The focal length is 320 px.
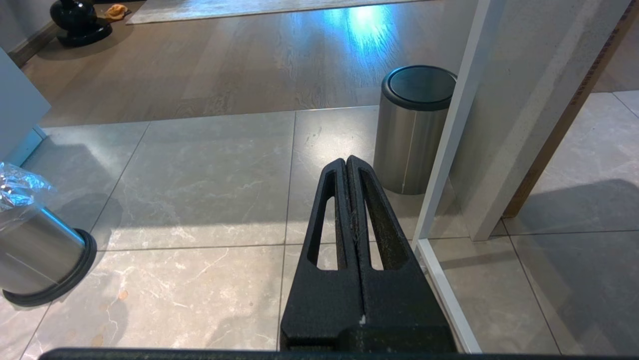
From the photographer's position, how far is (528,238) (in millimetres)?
825

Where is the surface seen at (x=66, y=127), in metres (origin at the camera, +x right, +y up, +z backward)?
(-1.029, 0.223, -1.270)

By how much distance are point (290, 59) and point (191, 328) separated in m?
1.211

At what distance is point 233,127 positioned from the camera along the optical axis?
1202 millimetres

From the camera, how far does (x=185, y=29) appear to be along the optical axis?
69.87 inches

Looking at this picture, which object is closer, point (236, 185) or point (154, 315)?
point (154, 315)

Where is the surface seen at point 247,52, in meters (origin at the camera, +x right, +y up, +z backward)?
(-0.361, 0.641, -1.560)

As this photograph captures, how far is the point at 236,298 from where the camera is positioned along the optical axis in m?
0.775

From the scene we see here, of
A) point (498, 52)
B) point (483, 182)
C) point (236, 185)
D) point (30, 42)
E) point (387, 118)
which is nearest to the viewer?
point (498, 52)

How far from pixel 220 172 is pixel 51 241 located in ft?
1.544

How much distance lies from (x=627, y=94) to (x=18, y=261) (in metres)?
1.965

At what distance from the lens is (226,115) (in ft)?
4.101

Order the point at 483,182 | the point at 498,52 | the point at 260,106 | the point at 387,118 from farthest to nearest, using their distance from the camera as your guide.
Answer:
1. the point at 260,106
2. the point at 387,118
3. the point at 483,182
4. the point at 498,52

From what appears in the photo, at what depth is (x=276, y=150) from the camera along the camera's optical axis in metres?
1.102

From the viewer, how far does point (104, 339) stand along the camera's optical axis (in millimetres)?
733

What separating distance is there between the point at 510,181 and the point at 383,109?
34.4 centimetres

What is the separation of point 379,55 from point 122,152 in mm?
1154

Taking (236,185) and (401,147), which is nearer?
(401,147)

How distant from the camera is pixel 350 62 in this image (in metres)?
1.448

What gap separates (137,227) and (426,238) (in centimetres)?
81.3

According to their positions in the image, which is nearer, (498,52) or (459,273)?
(498,52)

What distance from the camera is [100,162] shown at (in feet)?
3.690

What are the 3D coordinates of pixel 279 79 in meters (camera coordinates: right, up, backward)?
(-0.181, 0.451, -1.389)
